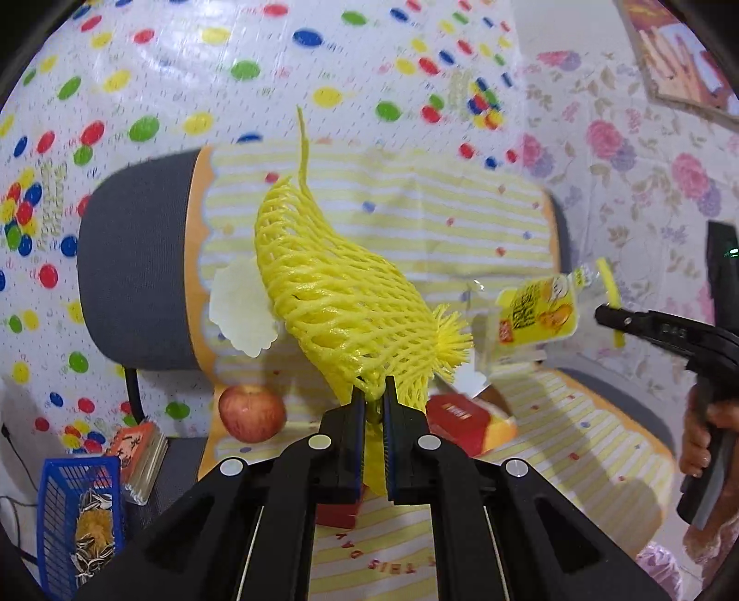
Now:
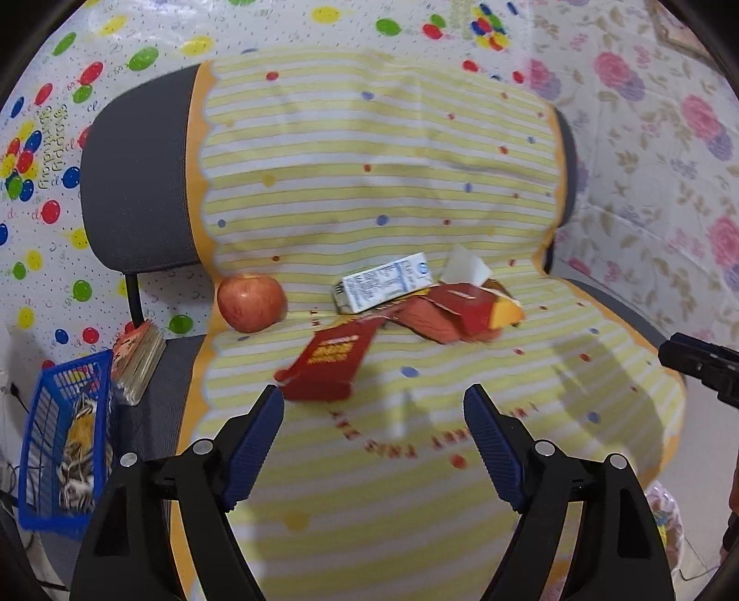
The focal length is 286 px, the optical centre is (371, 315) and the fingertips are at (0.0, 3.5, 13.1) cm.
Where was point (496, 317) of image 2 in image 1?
[489, 440]
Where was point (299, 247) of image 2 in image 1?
[298, 364]
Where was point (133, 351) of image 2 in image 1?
[138, 454]
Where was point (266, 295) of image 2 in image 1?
[268, 412]
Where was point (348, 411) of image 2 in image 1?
[351, 533]
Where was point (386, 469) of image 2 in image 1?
[388, 583]
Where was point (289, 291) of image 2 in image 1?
[289, 404]
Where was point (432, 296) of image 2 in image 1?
[429, 415]
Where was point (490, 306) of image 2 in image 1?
[484, 428]
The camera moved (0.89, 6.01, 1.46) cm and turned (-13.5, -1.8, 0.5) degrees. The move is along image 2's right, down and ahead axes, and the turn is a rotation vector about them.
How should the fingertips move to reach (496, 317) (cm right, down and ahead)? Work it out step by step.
Same point in image 1: (489, 440)
Lens distortion: too large to triangulate
Depth by eye ~ 25.5 cm
Right of the camera ~ 11.9 cm
Down from the camera ~ 0.2 cm
Offset = (right, down, depth) - fingertips = (11.9, 0.2, 25.5) - (0.0, 3.5, 13.1) = (11.9, -3.3, 12.4) cm
Between the fingers? no
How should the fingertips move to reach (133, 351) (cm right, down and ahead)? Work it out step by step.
Same point in image 1: (138, 454)
Lens distortion: too large to triangulate
Depth by eye ~ 21.8 cm
Right of the camera ~ -24.8 cm
Down from the camera ~ 3.7 cm
Offset = (right, down, depth) - fingertips = (-24.8, 3.7, 21.8) - (0.0, 3.5, 13.1) = (-24.8, 0.2, 8.7) cm
Between the fingers? no
